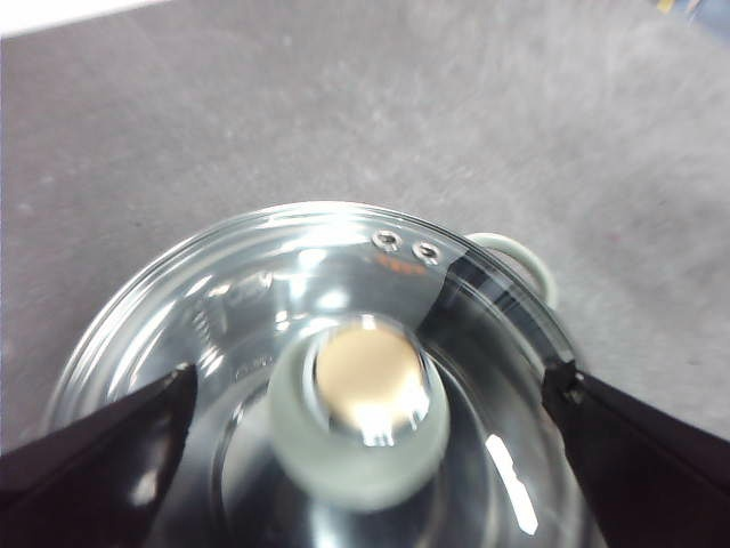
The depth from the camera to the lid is 19.2 cm.
